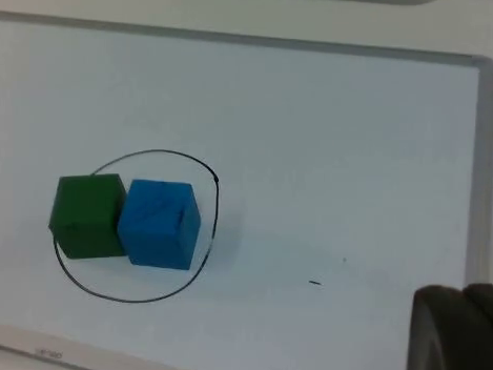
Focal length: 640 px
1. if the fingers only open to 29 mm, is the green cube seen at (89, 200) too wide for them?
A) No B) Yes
B) Yes
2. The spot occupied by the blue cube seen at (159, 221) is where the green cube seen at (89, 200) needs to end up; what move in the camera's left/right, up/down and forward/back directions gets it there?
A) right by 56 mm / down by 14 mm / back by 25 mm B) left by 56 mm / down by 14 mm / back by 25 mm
A) right by 56 mm / down by 14 mm / back by 25 mm
